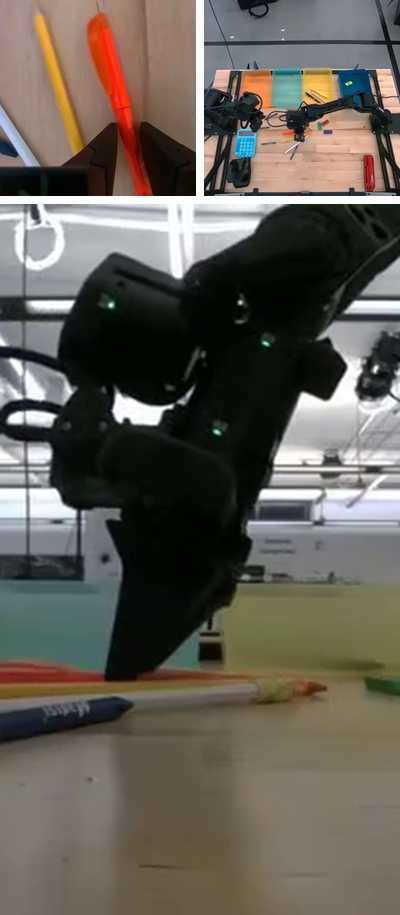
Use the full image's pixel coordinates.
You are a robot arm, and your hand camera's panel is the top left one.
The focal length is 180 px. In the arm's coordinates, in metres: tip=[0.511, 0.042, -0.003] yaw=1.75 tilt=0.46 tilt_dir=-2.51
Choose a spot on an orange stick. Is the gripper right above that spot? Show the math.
Orange stick: pixel (110, 65)
Going straight down, the gripper lands at: (131, 128)
Error right in the picture: about -0.010 m
Error up in the picture: about 0.037 m
Picture right, in the arm's axes = (cos(yaw), sin(yaw)) = (cos(1.75), sin(1.75)) = (-0.178, 0.984)
Picture up, in the arm's axes = (-sin(yaw), cos(yaw)) = (-0.984, -0.178)
Move = error right * picture right + error up * picture up = -0.010 * (-0.178, 0.984) + 0.037 * (-0.984, -0.178) = (-0.035, -0.016) m
New position = tip + move = (0.511, 0.042) + (-0.035, -0.016) = (0.476, 0.026) m
Distance to move = sqrt((-0.035)^2 + (-0.016)^2) = 0.038 m
Lined up (within 0.02 m)? 0.038 >= 0.02, so no
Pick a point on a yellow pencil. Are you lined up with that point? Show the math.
Yellow pencil: pixel (59, 92)
Going straight down, the gripper lands at: (131, 128)
Error right in the picture: about -0.044 m
Error up in the picture: about 0.022 m
Picture right, in the arm's axes = (cos(yaw), sin(yaw)) = (cos(1.75), sin(1.75)) = (-0.178, 0.984)
Picture up, in the arm's axes = (-sin(yaw), cos(yaw)) = (-0.984, -0.178)
Move = error right * picture right + error up * picture up = -0.044 * (-0.178, 0.984) + 0.022 * (-0.984, -0.178) = (-0.014, -0.047) m
New position = tip + move = (0.511, 0.042) + (-0.014, -0.047) = (0.497, -0.005) m
Distance to move = sqrt((-0.014)^2 + (-0.047)^2) = 0.049 m
Lined up (within 0.02 m)? 0.049 >= 0.02, so no
